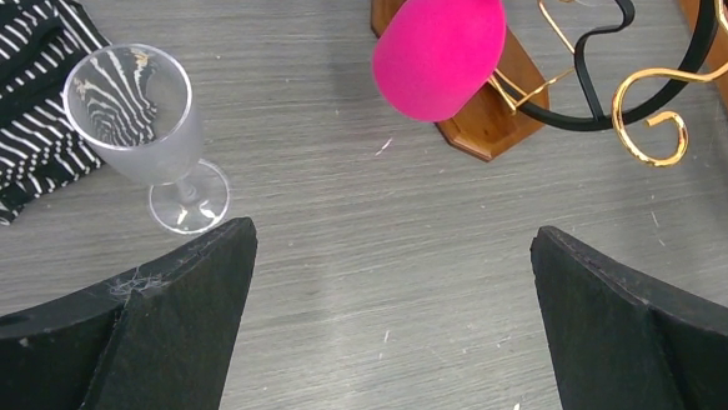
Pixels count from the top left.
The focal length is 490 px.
forward gripper travel left to the striped cloth seen at (x=48, y=31) ... 26 cm
the striped cloth seen at (x=48, y=31) L/R of the fingertips ... Left
